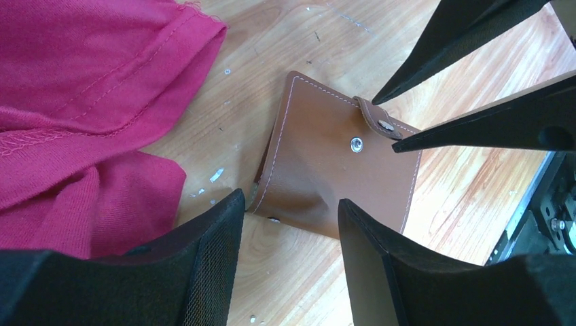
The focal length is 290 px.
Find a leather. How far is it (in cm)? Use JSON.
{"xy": [312, 173], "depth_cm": 15.7}
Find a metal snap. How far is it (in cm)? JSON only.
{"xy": [356, 144], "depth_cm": 16.8}
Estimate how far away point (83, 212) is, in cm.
8.3
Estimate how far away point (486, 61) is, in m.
0.28
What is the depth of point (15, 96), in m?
0.10
